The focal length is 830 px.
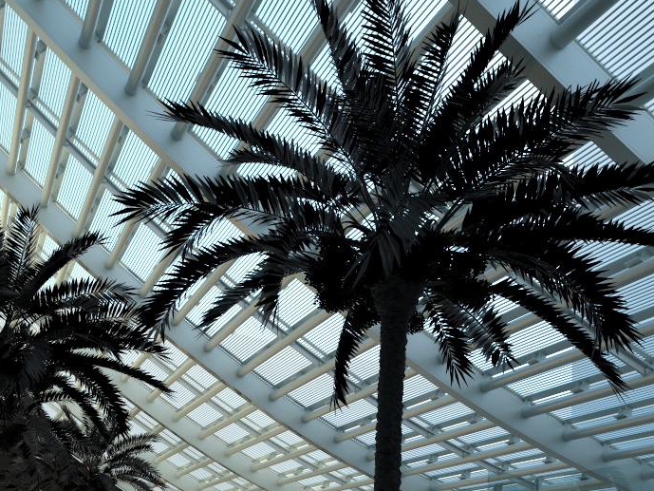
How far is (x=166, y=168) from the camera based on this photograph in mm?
15171

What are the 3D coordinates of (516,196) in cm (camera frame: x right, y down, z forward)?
(178, -44, 812)

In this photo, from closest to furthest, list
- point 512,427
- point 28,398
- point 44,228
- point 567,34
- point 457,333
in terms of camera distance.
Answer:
1. point 567,34
2. point 457,333
3. point 28,398
4. point 512,427
5. point 44,228

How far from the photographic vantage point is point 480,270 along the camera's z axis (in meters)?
7.47

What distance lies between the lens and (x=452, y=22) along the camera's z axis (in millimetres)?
7038

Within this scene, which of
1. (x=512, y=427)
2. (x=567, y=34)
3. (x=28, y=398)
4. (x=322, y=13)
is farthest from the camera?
(x=512, y=427)

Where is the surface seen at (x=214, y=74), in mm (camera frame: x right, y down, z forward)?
(-1569, -2299, 12130)

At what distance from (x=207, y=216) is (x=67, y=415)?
58.9ft

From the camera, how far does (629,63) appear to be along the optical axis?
111 ft

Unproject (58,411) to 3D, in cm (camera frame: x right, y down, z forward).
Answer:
(-1059, 642, 3173)

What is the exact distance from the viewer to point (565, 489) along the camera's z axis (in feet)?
21.8

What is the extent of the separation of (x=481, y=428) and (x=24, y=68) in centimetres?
1054

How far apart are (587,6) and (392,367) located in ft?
12.6

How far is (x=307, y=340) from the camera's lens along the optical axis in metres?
16.9

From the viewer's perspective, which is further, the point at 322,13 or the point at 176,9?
the point at 176,9

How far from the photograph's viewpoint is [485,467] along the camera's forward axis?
17.7 m

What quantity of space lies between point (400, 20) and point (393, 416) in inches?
130

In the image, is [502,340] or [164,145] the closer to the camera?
[502,340]

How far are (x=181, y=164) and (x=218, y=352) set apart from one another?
670cm

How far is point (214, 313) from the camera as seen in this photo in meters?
9.13

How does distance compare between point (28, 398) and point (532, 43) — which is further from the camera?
point (28, 398)

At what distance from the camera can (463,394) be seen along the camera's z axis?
14.3 metres

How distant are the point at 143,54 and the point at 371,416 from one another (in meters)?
9.41
